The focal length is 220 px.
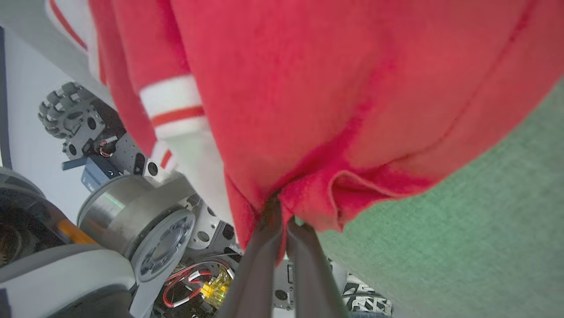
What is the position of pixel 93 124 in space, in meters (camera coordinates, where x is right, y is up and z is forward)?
(-0.328, 0.060, 0.372)

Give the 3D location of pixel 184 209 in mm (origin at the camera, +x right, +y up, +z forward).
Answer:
(-139, -73, 314)

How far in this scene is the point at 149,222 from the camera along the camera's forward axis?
0.268m

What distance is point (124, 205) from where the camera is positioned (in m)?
0.274

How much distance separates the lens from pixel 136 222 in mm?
266

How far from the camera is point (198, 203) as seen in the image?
338 mm

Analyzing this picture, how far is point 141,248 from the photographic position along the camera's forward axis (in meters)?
0.266

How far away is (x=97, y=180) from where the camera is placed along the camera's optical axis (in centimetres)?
40.7

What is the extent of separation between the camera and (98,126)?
14.19 inches

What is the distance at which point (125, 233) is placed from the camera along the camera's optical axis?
0.261 m

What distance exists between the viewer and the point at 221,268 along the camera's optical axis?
1.213ft
